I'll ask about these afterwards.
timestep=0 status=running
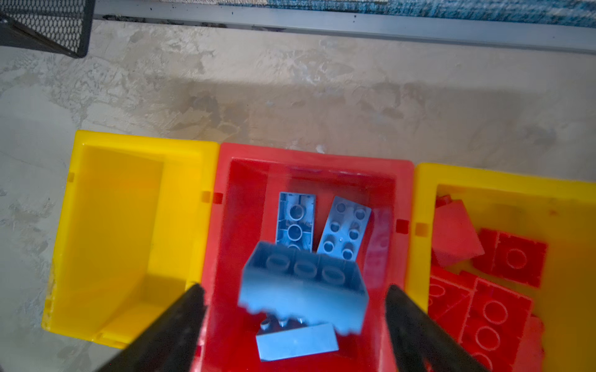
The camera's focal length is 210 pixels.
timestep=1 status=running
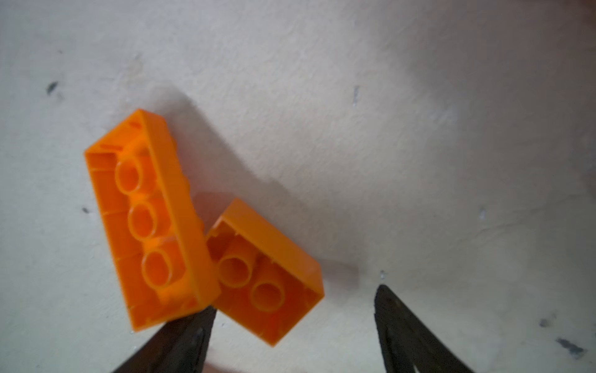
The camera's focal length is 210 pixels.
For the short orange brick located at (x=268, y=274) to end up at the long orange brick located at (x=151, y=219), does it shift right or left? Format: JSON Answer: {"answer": "left"}
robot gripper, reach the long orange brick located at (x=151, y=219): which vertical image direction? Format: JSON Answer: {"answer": "up"}
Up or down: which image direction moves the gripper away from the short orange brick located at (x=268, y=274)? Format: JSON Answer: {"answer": "down"}
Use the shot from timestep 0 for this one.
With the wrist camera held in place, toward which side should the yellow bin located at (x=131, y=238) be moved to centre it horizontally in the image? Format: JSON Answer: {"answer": "right"}
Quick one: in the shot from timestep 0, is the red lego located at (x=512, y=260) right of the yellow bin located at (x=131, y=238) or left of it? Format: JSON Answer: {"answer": "right"}
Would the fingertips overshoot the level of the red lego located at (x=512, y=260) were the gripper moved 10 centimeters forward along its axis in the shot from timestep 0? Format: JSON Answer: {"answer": true}
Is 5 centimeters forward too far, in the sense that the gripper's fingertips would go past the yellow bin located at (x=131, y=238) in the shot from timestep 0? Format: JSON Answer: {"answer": false}
